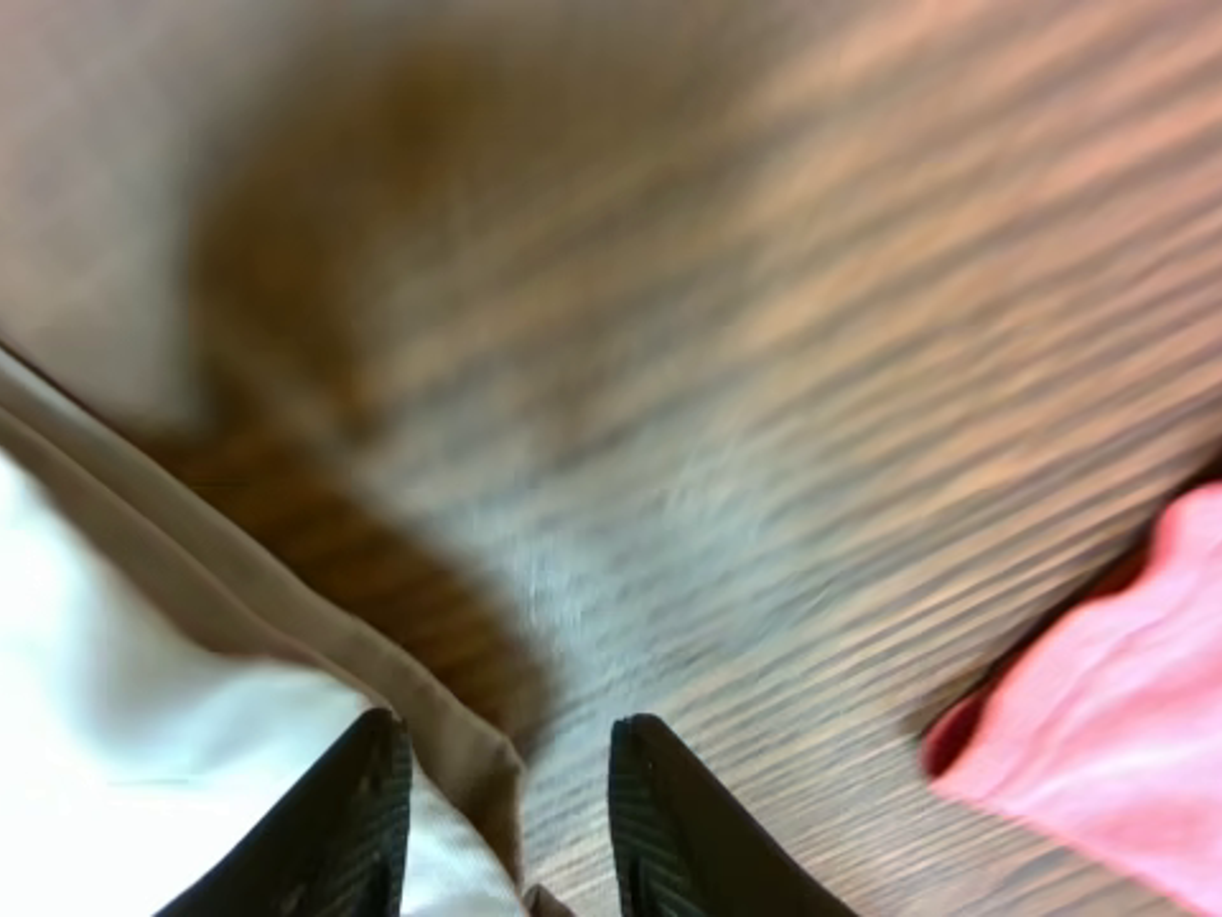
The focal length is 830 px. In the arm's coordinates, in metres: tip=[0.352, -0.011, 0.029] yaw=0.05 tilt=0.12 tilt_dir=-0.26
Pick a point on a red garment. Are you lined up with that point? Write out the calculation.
Red garment: pixel (1144, 739)
Going straight down, the gripper lands at: (481, 577)
Error right in the image ≈ 0.120 m
Error up in the image ≈ -0.039 m
Image right, in the arm's axes = (cos(yaw), sin(yaw)) = (cos(0.05), sin(0.05)) = (0.999, 0.050)
Image up, in the arm's axes = (-sin(yaw), cos(yaw)) = (-0.050, 0.999)
Move = error right * image right + error up * image up = 0.120 * (0.999, 0.050) + (-0.039) * (-0.050, 0.999) = (0.122, -0.033) m
Goal = tip + move = (0.352, -0.011) + (0.122, -0.033) = (0.474, -0.044) m
Length of the move = sqrt(0.122^2 + (-0.033)^2) = 0.126 m
Lined up (within 0.02 m)? 0.126 >= 0.02, so no
